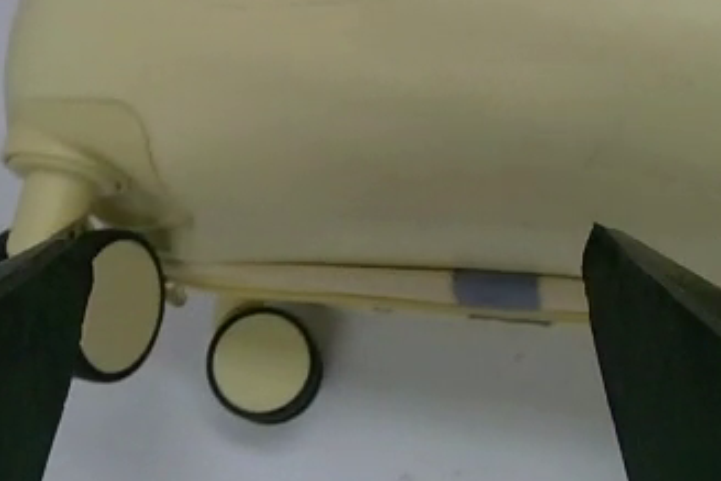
Which way would a fan aimed from the caster wheel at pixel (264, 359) at the cream-and-black caster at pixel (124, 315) push the air, right or left as seen by the camera?

left

Looking at a transparency of this image from the side where it reads correctly, is the cream-and-black caster to the right or left?

left

